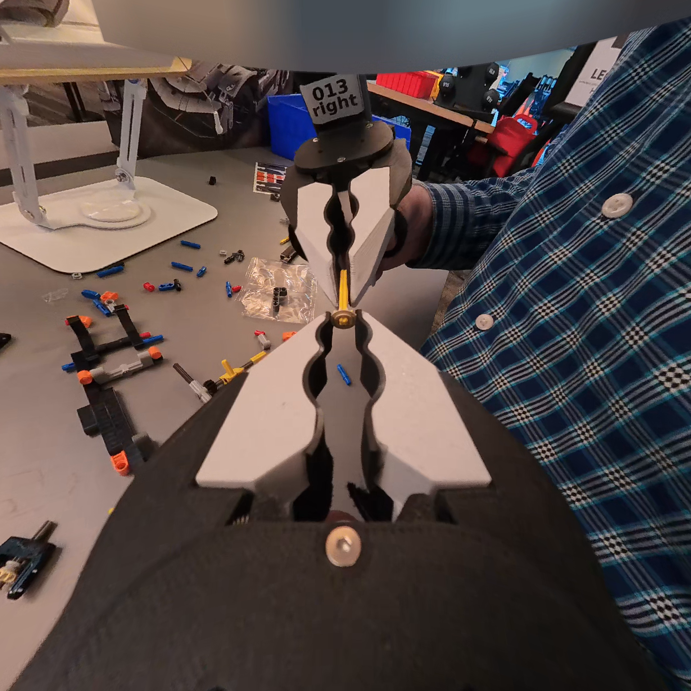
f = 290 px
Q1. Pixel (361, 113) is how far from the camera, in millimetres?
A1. Roughly 214 millimetres from the viewpoint.

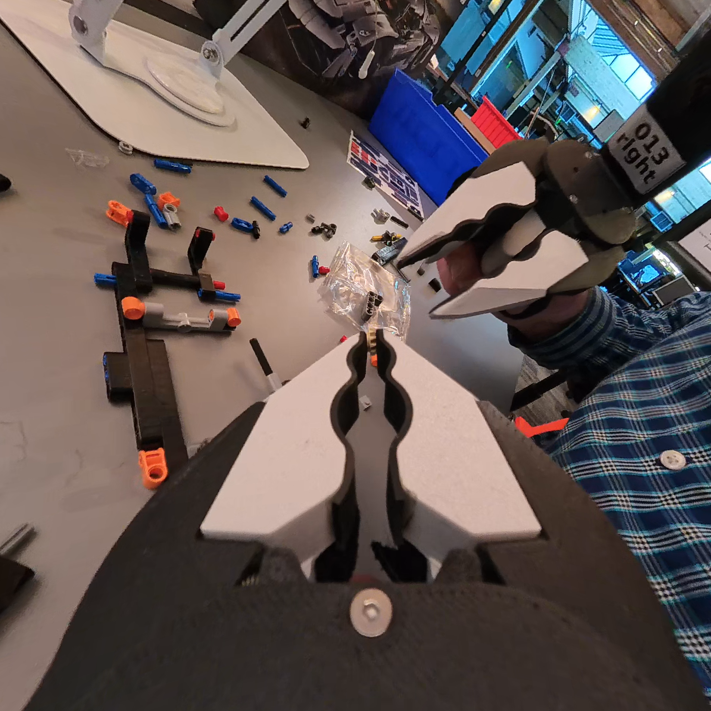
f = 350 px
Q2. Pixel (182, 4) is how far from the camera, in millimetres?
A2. Roughly 475 millimetres from the viewpoint.

